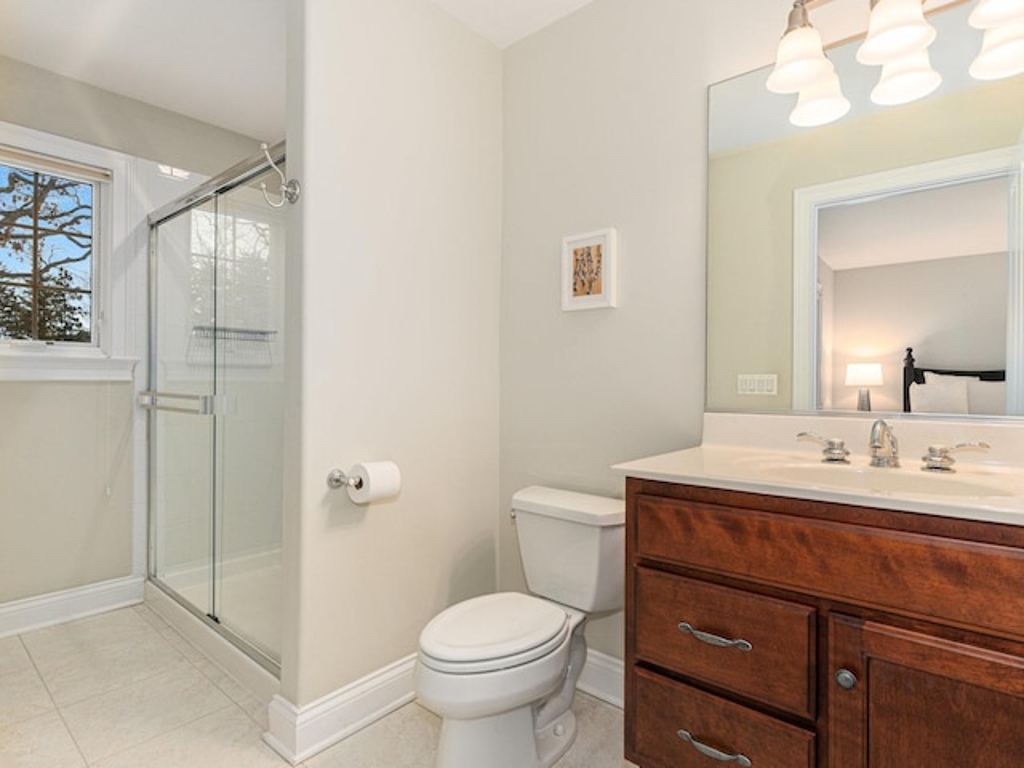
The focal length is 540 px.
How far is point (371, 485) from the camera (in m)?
1.65
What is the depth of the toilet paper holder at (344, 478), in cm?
165.6
